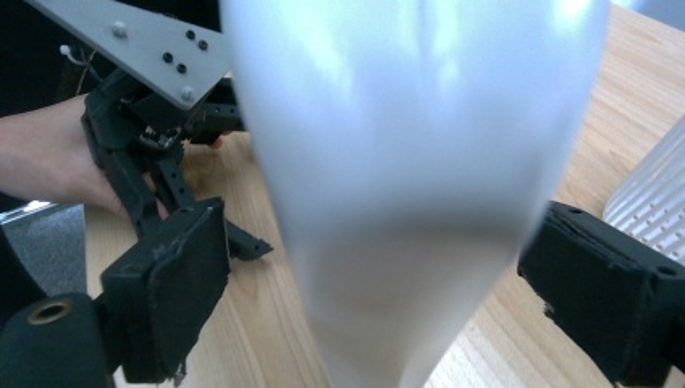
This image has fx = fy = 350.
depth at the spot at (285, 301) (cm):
22.1
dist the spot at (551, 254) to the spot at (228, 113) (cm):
21.6
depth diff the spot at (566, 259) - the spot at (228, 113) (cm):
-16.5
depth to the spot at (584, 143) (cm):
28.5
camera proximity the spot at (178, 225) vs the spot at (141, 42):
spot at (178, 225)
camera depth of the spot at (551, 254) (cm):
8.0
